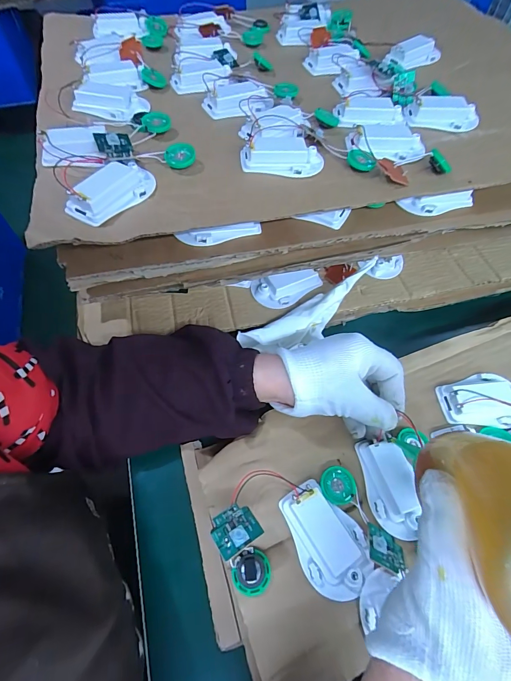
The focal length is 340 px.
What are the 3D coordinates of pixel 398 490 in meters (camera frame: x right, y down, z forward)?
(0.113, 0.119, 0.271)

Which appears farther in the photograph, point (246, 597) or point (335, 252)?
point (335, 252)

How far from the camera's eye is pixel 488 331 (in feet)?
1.17

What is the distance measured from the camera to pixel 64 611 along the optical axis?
18.7 centimetres

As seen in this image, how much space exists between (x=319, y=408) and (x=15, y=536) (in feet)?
0.68

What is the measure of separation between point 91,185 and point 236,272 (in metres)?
0.14

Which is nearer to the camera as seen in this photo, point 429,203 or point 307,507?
point 307,507

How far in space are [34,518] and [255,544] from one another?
0.15m

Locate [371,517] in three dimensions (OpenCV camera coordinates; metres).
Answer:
(0.093, 0.143, 0.275)

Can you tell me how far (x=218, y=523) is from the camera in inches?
9.55

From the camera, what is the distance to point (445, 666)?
13.8 cm

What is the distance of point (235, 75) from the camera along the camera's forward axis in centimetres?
40.1

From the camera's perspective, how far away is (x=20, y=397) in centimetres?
25.0

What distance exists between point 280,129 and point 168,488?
1.193 feet

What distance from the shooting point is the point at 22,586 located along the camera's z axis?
178 millimetres

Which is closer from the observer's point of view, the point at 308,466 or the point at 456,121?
the point at 308,466

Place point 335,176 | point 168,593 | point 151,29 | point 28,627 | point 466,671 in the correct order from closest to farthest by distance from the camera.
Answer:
1. point 466,671
2. point 28,627
3. point 168,593
4. point 335,176
5. point 151,29

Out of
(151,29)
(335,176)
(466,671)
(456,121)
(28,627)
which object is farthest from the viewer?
(151,29)

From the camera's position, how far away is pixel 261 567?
25.2 centimetres

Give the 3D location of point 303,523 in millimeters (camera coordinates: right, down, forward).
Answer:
(36, 138, 258)

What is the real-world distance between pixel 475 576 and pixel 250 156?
338 mm

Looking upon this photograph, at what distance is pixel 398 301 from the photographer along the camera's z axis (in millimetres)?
385

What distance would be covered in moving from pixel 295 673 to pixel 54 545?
0.581 feet
